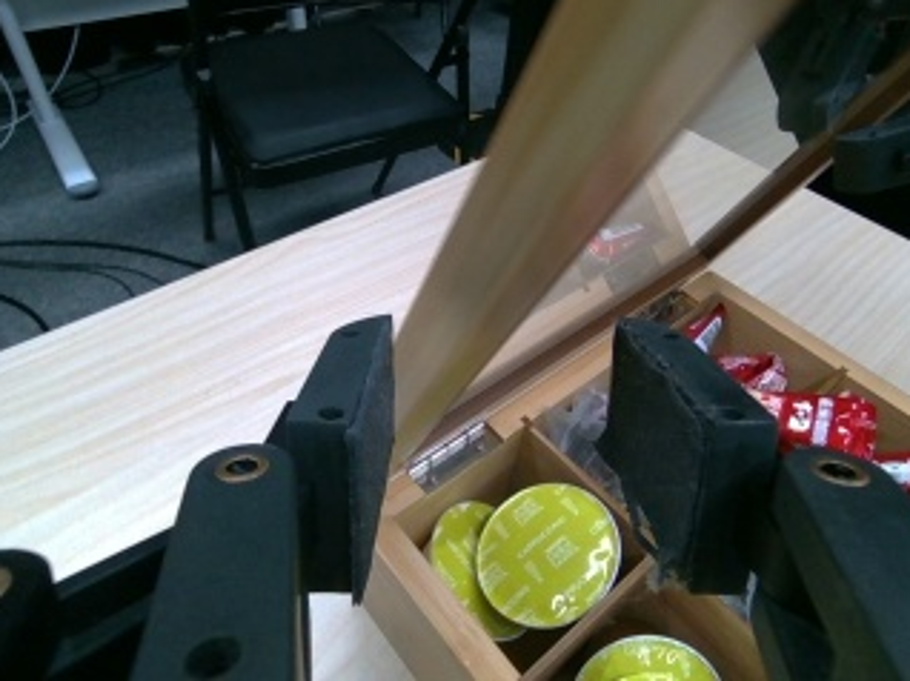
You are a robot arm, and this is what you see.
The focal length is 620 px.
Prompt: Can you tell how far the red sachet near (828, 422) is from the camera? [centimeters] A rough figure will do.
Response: It's 24 cm away.

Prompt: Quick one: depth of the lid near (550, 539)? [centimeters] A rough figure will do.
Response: Depth: 22 cm.

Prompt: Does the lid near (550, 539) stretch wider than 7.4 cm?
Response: no

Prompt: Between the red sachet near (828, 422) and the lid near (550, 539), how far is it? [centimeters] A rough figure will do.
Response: Somewhere around 12 cm.

